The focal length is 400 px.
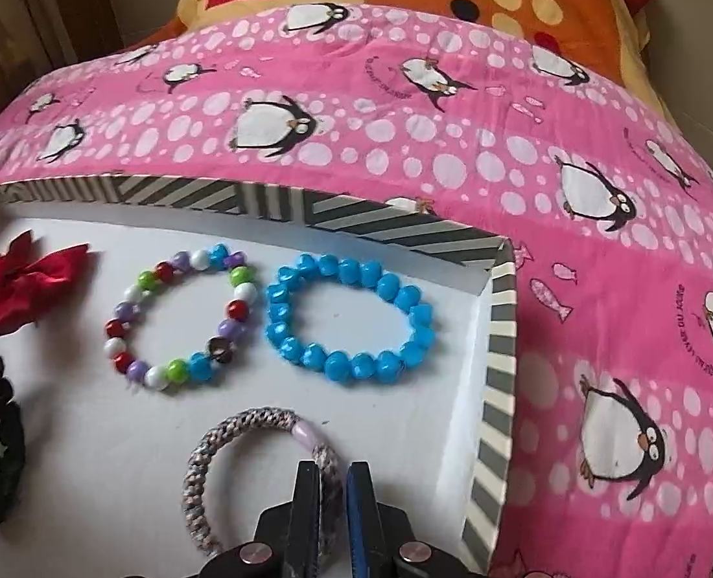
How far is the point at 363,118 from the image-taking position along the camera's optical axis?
22.9 centimetres

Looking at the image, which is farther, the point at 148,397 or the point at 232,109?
the point at 232,109

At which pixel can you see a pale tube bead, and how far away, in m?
(304, 435), 0.129 m

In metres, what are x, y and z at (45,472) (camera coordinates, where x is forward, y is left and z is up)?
(0.114, 0.128, -0.069)

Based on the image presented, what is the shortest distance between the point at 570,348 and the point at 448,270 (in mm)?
65

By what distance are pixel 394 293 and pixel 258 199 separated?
0.068 meters

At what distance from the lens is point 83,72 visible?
32.1cm

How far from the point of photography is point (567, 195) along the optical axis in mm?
202

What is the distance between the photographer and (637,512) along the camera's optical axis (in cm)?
11.5

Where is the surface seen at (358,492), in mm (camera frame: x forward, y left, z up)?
(90, -1, -50)

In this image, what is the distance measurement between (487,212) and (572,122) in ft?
0.405

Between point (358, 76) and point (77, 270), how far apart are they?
0.692ft

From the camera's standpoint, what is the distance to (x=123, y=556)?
10.0cm

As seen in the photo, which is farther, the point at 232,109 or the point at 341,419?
the point at 232,109

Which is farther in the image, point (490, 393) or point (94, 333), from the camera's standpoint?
point (94, 333)

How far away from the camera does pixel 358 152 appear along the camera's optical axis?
8.50 inches

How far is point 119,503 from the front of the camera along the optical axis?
111mm

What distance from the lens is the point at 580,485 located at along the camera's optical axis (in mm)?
123
